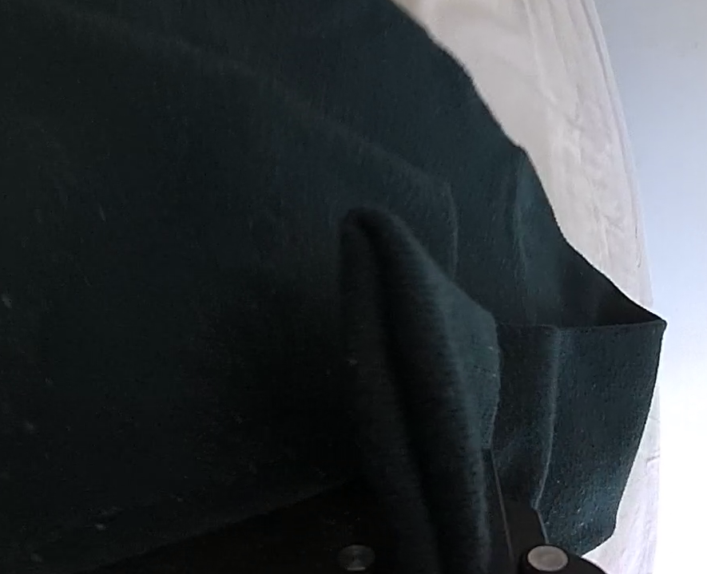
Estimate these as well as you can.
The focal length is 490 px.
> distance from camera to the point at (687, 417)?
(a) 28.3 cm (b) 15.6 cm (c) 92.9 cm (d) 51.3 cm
c
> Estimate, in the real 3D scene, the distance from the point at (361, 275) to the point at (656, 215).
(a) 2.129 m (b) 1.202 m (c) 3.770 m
b
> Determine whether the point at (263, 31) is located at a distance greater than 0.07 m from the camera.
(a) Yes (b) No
a
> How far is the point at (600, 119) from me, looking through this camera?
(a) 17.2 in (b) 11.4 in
a
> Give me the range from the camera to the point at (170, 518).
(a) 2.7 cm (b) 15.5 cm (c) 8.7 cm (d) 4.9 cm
c
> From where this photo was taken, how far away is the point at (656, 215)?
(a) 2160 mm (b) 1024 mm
b
